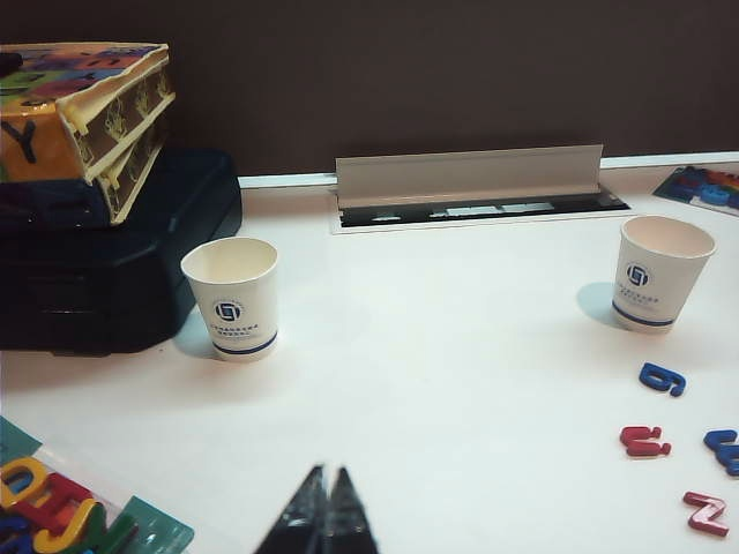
Q1. Camera distance of the cup @ (229, 271)? A rough figure will do.
A1. 44 cm

Q2. the cup @ (229, 271) broader than 3.9 cm
A2. Yes

Q3. Along whichever side is longest, how long is the cup @ (229, 271)? A rough figure will do.
A3. 10 cm

